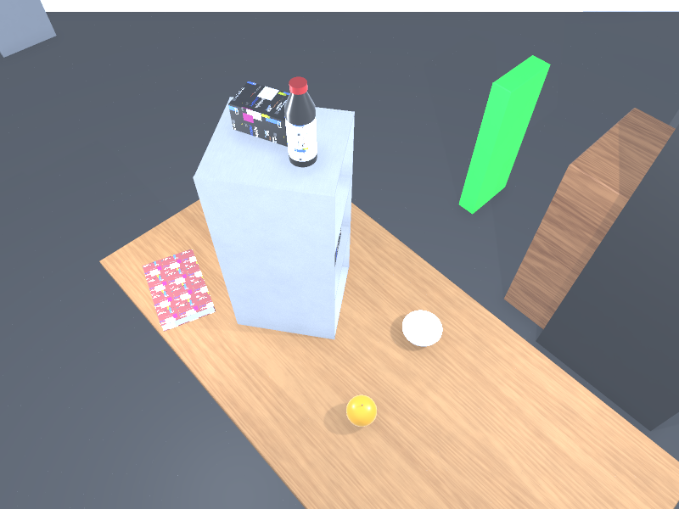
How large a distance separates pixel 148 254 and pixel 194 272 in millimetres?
178

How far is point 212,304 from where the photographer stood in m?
1.446

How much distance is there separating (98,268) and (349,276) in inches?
65.27

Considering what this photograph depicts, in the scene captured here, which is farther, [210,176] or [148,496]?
[148,496]

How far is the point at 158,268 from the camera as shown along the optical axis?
1.512m

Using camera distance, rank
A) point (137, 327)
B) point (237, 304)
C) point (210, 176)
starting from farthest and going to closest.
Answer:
point (137, 327) → point (237, 304) → point (210, 176)

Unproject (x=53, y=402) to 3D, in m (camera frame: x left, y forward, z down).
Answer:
(1.198, 2.272, 0.619)

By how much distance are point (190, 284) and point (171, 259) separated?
10.9 centimetres

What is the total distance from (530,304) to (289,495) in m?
1.313

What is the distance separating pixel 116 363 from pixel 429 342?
156.6 centimetres

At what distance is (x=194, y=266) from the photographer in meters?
1.516

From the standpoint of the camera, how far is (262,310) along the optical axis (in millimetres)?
1362

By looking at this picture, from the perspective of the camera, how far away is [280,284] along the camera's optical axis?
1.244 meters

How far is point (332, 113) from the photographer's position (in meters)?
1.100

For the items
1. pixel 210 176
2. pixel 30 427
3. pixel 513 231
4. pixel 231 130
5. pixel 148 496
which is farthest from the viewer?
pixel 513 231

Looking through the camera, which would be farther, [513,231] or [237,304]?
[513,231]

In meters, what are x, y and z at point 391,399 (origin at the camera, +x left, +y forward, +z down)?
(-0.127, 1.327, 0.355)

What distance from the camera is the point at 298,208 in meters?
1.012

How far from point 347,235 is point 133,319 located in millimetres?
1522

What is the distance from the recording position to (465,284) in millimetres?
2626

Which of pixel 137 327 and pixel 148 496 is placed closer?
pixel 148 496

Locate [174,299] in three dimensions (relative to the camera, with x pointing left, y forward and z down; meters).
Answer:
(0.441, 1.453, 0.121)

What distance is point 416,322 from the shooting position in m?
1.445
